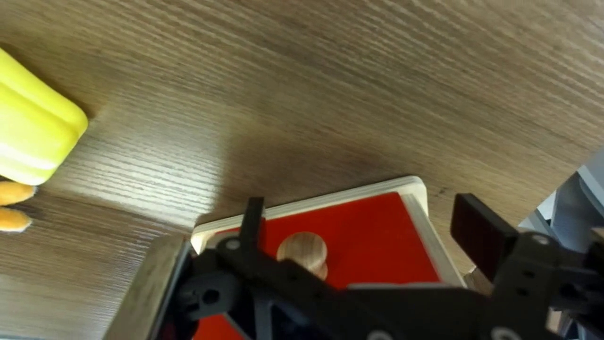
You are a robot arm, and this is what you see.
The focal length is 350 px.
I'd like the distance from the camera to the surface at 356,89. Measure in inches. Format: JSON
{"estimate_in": 7.1}
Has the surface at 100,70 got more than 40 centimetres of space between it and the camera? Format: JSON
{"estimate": false}
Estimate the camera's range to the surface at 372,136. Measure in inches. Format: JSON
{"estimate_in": 7.8}
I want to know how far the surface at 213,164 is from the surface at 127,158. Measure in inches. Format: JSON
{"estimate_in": 1.9}
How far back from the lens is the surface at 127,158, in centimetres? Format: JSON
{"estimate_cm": 19.9}
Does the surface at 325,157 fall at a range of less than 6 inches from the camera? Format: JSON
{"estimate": false}
